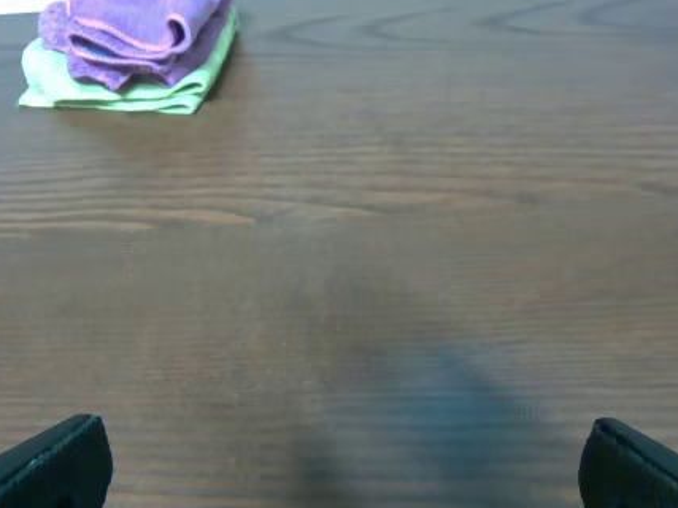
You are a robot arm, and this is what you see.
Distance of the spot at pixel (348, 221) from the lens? Approx. 31.5 cm.
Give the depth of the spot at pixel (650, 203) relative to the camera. Approx. 31.5 cm.
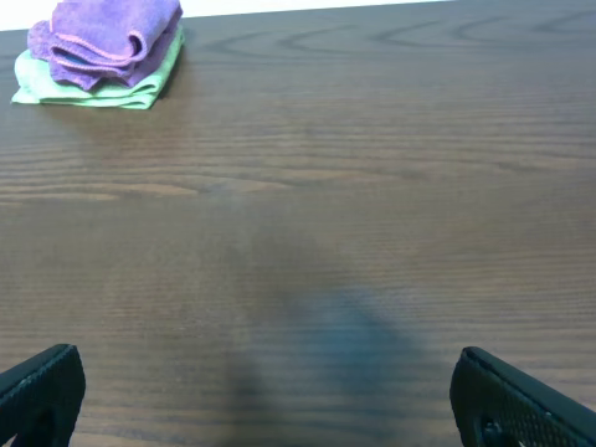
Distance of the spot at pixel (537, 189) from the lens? Approx. 32.3 cm.
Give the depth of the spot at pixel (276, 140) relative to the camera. Approx. 35.7 cm.
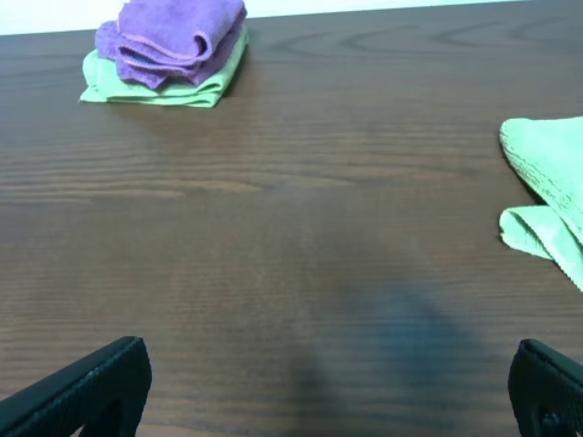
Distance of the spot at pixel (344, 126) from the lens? Approx. 36.7 cm.
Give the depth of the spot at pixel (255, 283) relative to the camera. Approx. 26.1 cm.
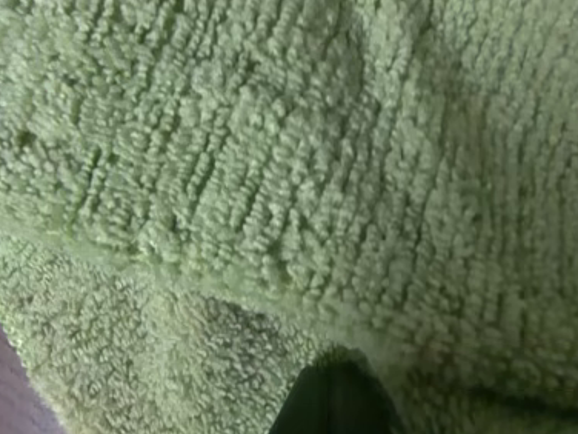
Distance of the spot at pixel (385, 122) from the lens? Approx. 8.2 cm.
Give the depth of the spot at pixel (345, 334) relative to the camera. Approx. 8.7 cm.
